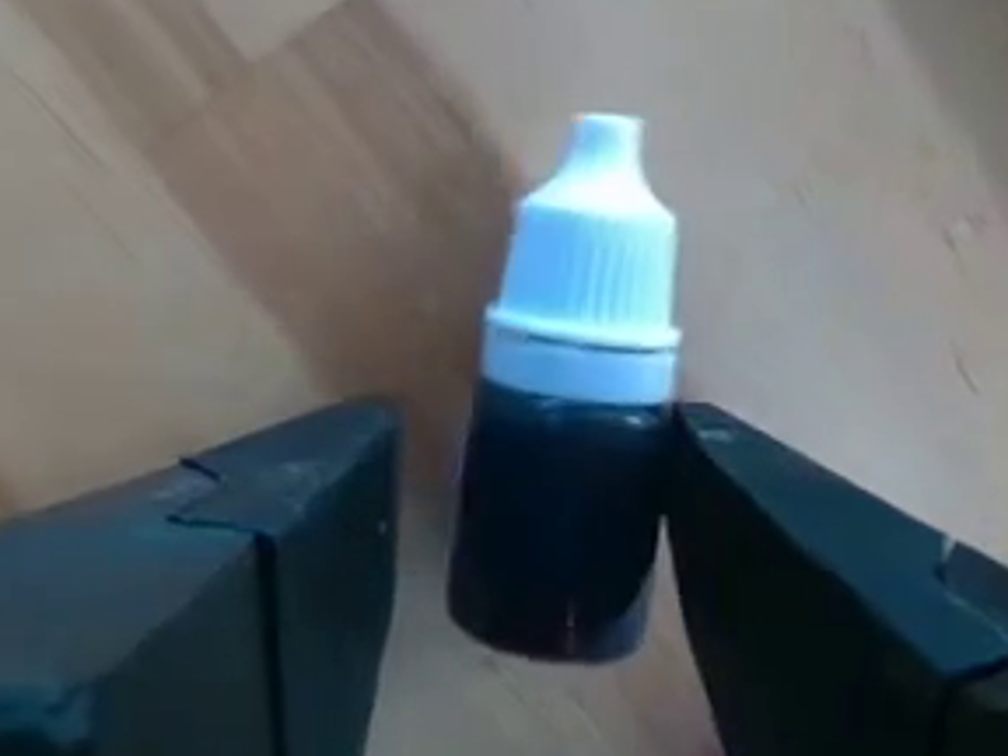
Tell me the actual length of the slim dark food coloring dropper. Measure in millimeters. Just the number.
47
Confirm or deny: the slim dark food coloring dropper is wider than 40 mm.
no
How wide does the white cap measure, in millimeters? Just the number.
13
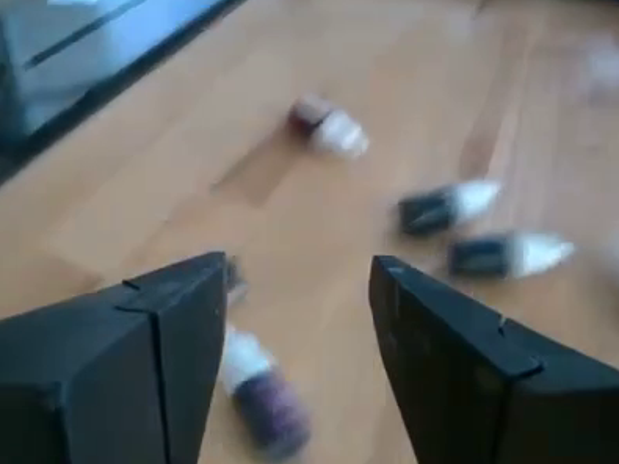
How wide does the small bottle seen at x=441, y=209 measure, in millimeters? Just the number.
18
